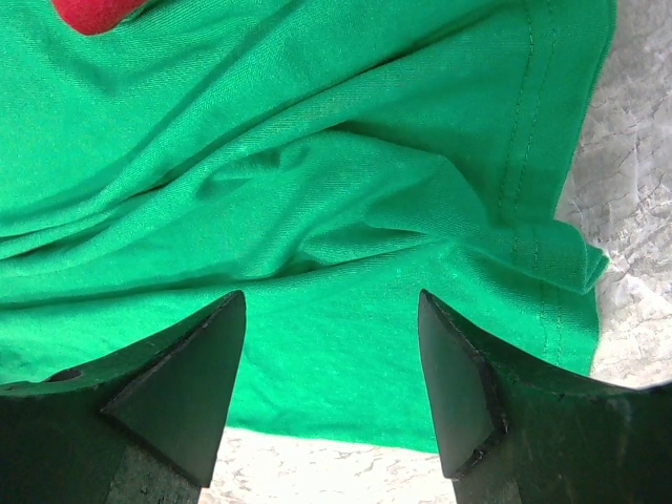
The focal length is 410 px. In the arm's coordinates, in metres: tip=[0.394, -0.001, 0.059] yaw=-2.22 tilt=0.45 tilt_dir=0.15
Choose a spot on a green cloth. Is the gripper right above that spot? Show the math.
Green cloth: pixel (328, 158)
Going straight down, the gripper lands at: (363, 244)
Error right in the picture: about -0.014 m
Error up in the picture: about 0.040 m
Picture right, in the arm's axes = (cos(yaw), sin(yaw)) = (cos(-2.22), sin(-2.22)) = (-0.605, -0.797)
Picture up, in the arm's axes = (-sin(yaw), cos(yaw)) = (0.797, -0.605)
Move = error right * picture right + error up * picture up = -0.014 * (-0.605, -0.797) + 0.040 * (0.797, -0.605) = (0.040, -0.013) m
Target = tip + move = (0.394, -0.001) + (0.040, -0.013) = (0.434, -0.014) m
Distance to move = sqrt(0.040^2 + (-0.013)^2) = 0.042 m
Lined up (within 0.02 m)? 0.042 >= 0.02, so no
